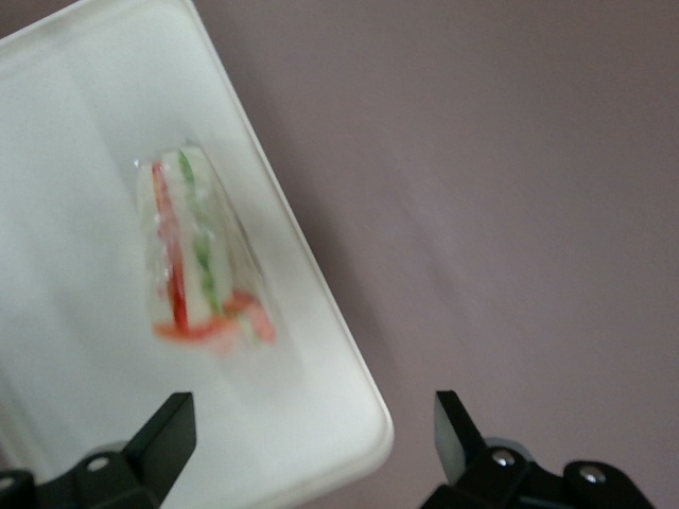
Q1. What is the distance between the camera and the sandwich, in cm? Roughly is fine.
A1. 22 cm

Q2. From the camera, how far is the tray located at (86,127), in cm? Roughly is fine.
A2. 29 cm

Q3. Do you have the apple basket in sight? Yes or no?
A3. No

